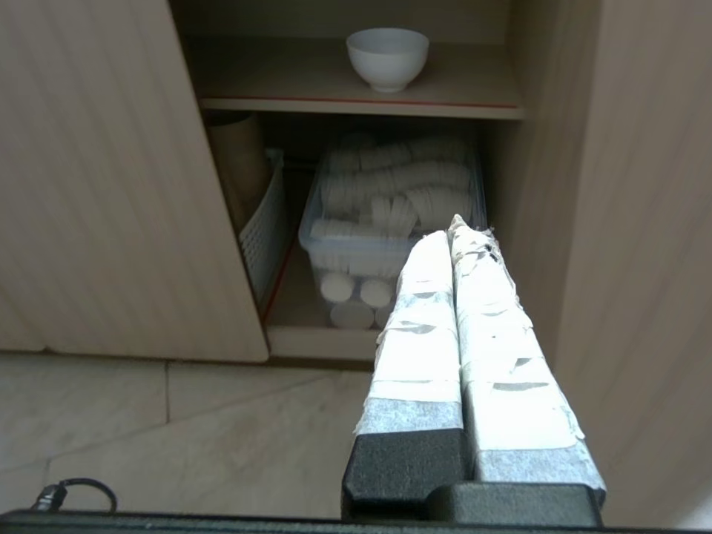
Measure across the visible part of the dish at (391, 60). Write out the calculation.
Real span ~ 10.4 cm
Edges: (349, 60), (426, 60)
Span in pixels = 426 - 349 = 77 px
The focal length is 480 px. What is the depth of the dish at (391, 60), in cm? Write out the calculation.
Depth = focal length * real span / span in pixels = 480 * 10.4 / 77 = 64.8 cm
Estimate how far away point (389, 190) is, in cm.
87.0
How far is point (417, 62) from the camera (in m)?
0.646
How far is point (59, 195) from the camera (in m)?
0.627
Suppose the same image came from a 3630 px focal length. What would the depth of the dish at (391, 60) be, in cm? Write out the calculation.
Depth = focal length * real span / span in pixels = 3630 * 10.4 / 77 = 490.3 cm
